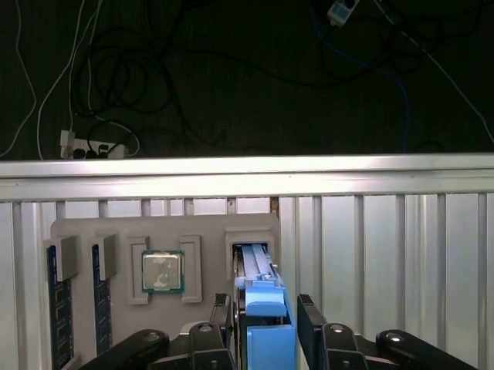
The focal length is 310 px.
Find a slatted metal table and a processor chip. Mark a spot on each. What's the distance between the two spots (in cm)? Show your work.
Slatted metal table: pixel (370, 255), depth ≈ 28.8 cm
Processor chip: pixel (163, 271), depth ≈ 26.4 cm
Gap in the image plane ≈ 19.0 cm
Depth gap = 28.8 - 26.4 = 2.4 cm
Distance = sqrt(gap in the image plane^2 + depth gap^2) = sqrt(19.0^2 + 2.4^2) = 19.2 cm
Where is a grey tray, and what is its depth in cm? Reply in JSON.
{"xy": [124, 232], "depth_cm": 27.4}
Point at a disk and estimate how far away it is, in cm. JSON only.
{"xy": [258, 266], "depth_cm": 18.1}
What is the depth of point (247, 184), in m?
0.284
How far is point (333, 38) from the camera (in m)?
1.111
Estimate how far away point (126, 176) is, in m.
0.283
